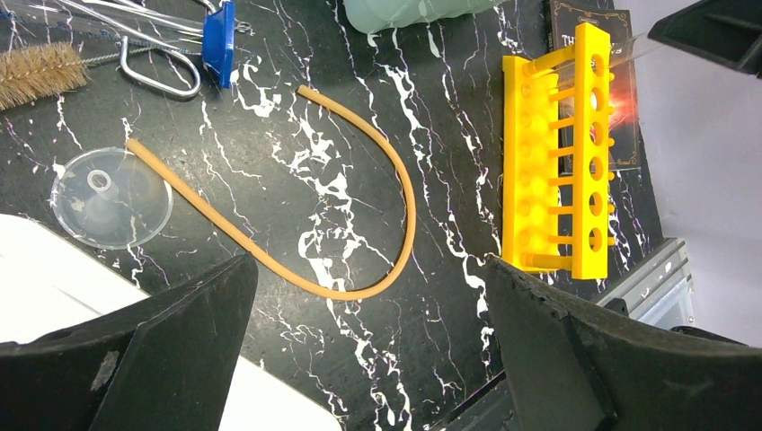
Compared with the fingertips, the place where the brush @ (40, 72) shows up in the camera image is higher.
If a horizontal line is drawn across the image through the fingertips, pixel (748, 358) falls below it.
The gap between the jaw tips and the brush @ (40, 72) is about 216 millimeters.
